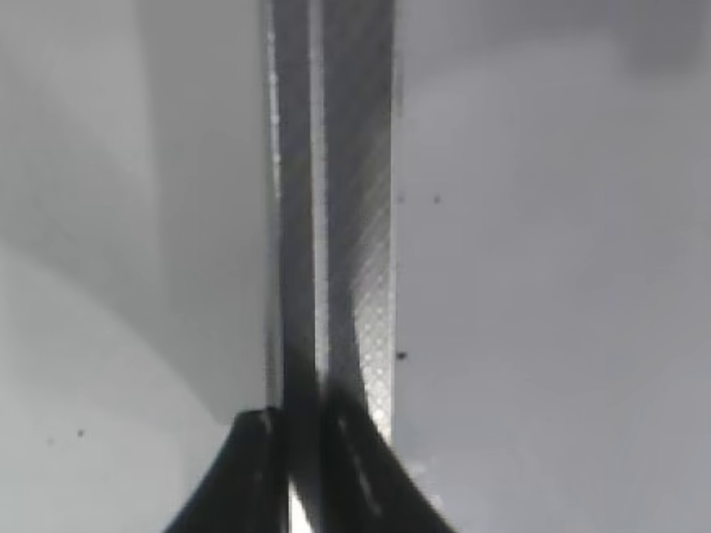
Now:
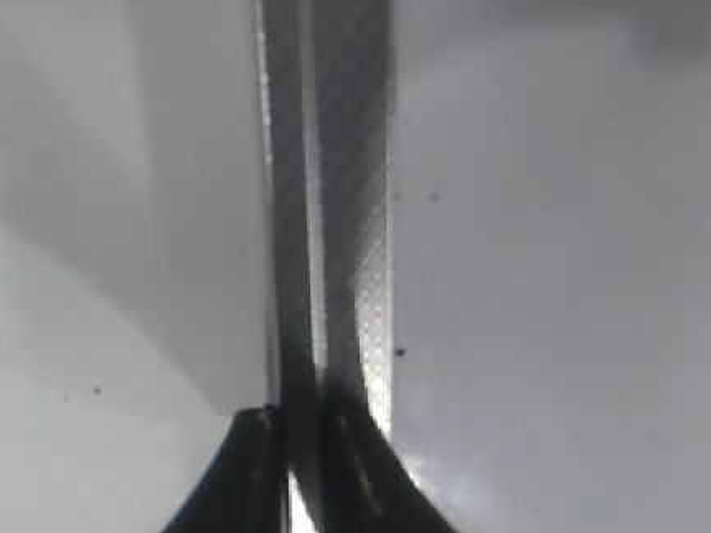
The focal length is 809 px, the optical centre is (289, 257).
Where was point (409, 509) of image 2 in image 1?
on the gripper
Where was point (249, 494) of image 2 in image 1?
on the gripper
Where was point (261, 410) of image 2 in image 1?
on the gripper
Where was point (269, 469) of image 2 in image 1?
on the gripper
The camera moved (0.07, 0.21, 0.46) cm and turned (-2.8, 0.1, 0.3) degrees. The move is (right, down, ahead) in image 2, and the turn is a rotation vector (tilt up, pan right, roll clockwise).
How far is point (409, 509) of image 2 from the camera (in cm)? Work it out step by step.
Same point in image 1: it moves with the camera, so can't triangulate
Depth ≈ 8.9 cm
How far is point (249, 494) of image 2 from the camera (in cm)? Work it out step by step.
Same point in image 1: it moves with the camera, so can't triangulate
Depth ≈ 9.1 cm
